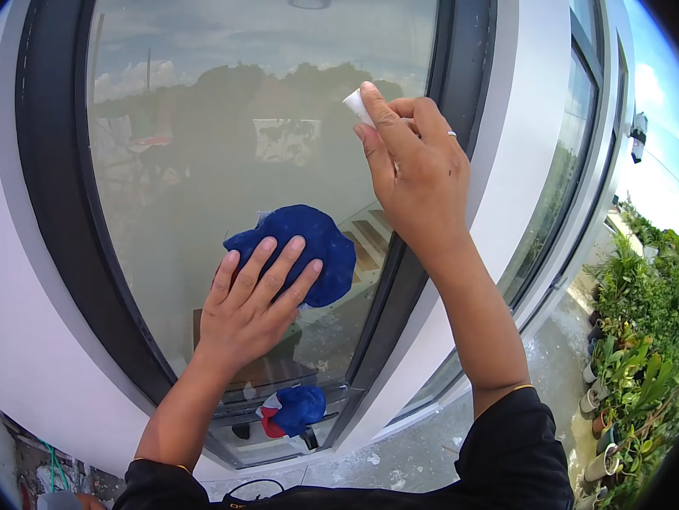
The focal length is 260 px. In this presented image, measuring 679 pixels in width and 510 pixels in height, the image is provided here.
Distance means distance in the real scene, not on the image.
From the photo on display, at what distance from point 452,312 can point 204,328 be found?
0.271m

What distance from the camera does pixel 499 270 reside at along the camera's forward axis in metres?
0.451

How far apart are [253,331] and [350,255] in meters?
0.133

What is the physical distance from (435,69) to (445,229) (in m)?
0.177

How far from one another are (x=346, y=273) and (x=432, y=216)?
0.140 meters

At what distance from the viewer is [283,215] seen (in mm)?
245

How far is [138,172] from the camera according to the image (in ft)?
6.824

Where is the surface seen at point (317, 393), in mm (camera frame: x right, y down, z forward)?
(-42, 287, 487)

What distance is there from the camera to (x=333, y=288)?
31.3 cm

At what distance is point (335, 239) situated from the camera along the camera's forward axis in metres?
0.278

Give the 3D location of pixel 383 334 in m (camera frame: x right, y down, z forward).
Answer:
(0.079, 0.141, 0.448)

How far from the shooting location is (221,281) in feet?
0.793

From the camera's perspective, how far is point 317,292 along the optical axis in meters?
0.311

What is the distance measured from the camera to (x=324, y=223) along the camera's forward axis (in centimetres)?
26.2

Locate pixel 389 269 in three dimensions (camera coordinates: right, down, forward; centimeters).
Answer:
(7.0, 2.1, 36.0)

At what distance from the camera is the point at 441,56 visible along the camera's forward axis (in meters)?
0.202
